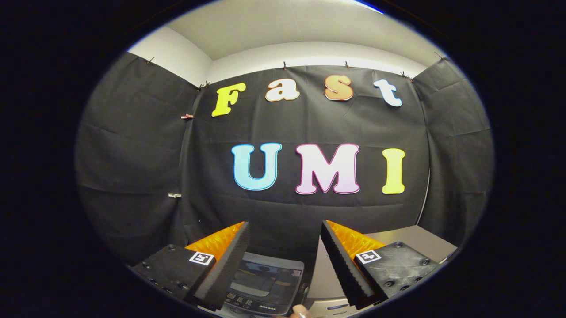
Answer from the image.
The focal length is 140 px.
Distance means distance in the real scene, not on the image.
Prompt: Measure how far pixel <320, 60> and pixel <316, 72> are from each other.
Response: approx. 25.0 centimetres

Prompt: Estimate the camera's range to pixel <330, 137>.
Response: approx. 77.5 centimetres

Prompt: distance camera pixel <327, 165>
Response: approx. 75.9 centimetres

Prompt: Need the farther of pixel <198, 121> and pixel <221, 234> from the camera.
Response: pixel <198, 121>

